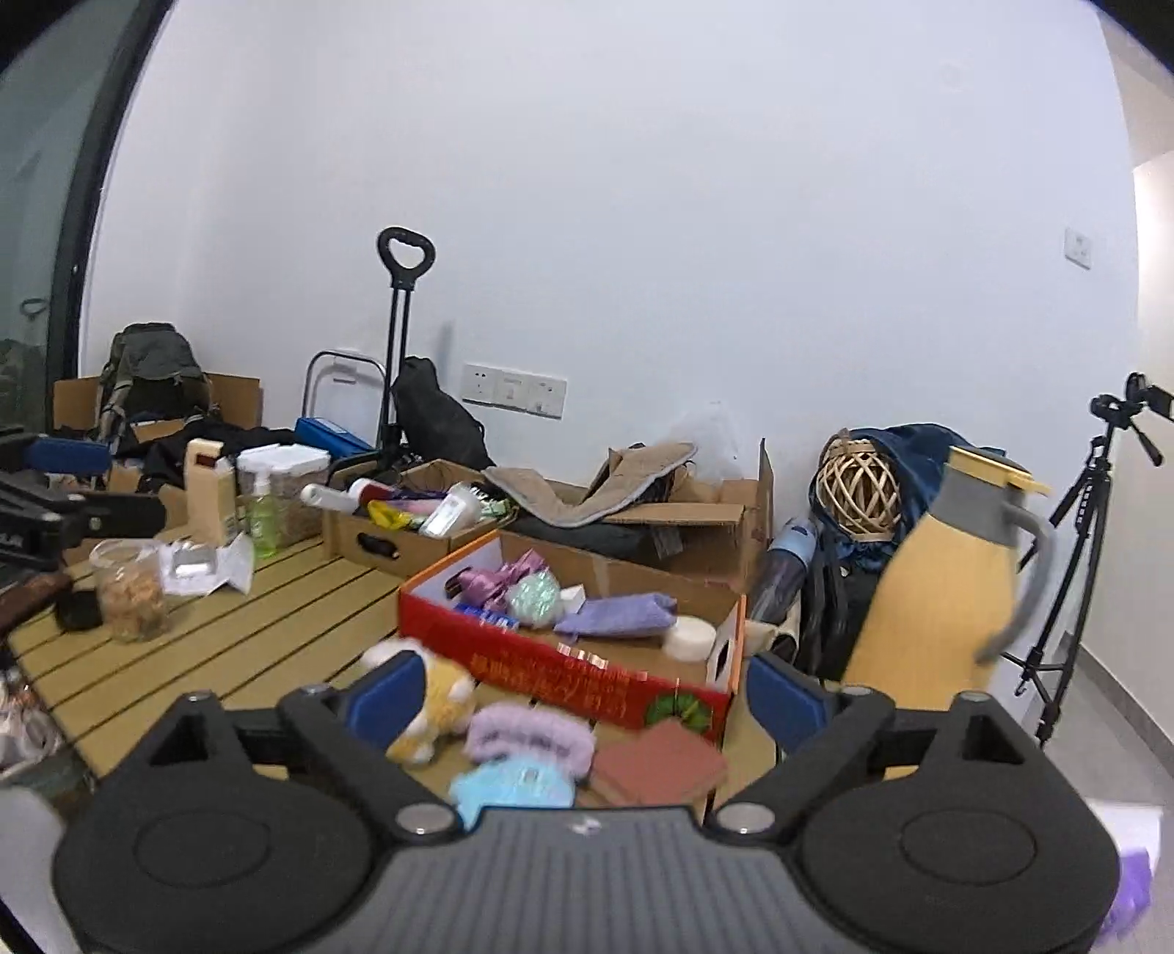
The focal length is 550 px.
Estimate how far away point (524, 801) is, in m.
0.33
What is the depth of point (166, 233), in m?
1.25
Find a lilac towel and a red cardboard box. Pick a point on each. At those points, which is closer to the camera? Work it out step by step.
Lilac towel: pixel (646, 614), depth: about 59.4 cm
Red cardboard box: pixel (625, 684), depth: about 44.9 cm
Depths: 44.9 < 59.4
Closer: red cardboard box
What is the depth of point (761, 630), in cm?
66.6
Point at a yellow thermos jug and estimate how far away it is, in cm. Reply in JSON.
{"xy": [943, 614], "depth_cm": 35.9}
